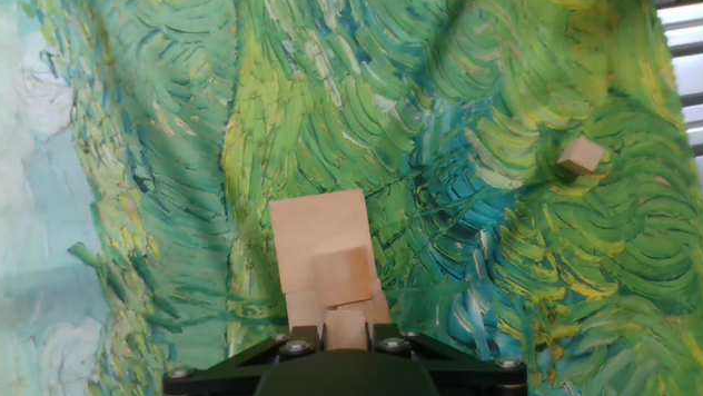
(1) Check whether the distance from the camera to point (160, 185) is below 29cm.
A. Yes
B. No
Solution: B. No
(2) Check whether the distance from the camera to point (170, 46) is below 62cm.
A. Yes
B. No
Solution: A. Yes
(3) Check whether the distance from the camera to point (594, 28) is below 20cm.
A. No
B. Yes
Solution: A. No
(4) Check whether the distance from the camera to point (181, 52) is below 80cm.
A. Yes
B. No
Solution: A. Yes
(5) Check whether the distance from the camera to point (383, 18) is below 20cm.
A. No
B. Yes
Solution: A. No
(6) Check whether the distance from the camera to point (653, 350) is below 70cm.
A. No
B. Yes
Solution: B. Yes
